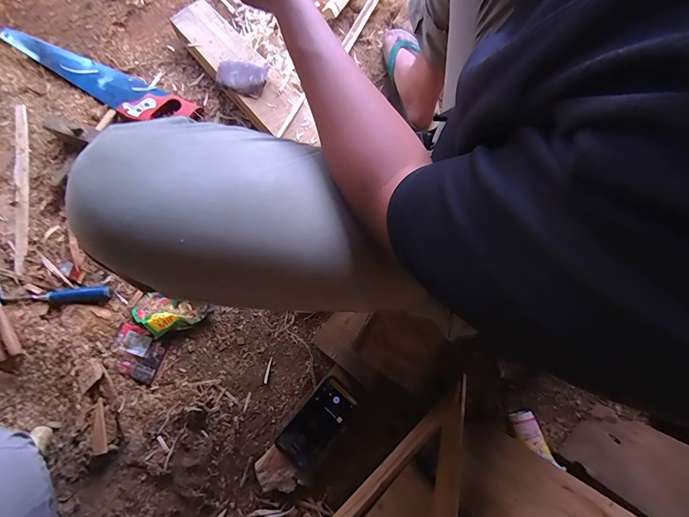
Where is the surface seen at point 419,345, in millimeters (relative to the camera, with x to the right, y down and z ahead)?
(115, 134, 516)

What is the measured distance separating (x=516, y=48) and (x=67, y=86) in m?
0.903

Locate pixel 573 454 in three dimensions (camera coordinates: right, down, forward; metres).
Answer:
(0.391, 0.334, 0.572)

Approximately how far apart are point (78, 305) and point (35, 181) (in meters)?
0.270

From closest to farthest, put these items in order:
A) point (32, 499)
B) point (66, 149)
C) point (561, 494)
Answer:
point (561, 494)
point (32, 499)
point (66, 149)

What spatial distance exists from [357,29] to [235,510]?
995mm

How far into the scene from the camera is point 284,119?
26.72 inches

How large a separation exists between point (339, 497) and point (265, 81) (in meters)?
0.781

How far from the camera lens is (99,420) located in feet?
1.895

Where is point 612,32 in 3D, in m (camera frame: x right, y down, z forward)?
(0.088, -0.074, 0.110)

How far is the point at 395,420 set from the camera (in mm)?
575

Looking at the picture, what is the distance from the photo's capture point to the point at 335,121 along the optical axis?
0.300 meters

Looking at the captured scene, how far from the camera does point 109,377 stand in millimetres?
589

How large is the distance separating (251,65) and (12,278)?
61.6 cm

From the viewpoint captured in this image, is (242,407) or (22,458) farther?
(242,407)

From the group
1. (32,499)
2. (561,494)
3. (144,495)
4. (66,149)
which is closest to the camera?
(561,494)

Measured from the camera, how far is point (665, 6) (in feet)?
0.321

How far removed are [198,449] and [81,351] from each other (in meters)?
0.272

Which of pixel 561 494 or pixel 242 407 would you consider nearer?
pixel 561 494

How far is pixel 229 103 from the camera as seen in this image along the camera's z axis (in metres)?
0.734

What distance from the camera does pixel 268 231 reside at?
273 mm

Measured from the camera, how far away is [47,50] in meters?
0.726
